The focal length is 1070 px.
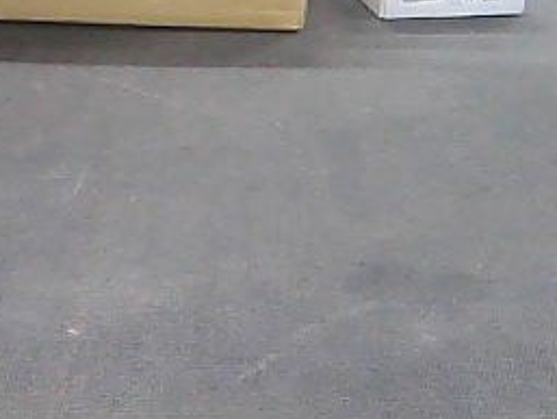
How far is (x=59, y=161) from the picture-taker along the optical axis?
2.207ft

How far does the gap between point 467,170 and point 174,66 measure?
298mm

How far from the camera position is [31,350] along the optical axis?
457 millimetres

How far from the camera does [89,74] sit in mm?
850

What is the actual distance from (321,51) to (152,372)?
0.534 metres

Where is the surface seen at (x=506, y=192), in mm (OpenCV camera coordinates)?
(134, -10, 646)

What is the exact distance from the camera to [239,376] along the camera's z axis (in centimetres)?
44.3

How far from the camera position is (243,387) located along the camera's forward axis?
43.6cm

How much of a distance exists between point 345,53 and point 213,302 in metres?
0.465

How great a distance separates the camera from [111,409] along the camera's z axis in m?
0.418

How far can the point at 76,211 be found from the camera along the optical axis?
0.599m

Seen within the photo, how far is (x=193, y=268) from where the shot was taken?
53.8 centimetres

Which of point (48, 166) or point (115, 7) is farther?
point (115, 7)

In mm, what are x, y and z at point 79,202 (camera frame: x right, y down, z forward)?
(-114, -4, 612)

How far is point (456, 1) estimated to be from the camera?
1.042m

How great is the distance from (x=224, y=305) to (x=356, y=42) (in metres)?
0.500

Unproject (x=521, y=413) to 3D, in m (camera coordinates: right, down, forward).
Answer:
(0.096, 0.081, 0.427)

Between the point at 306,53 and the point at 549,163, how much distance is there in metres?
0.291

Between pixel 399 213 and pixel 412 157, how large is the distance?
0.094 m
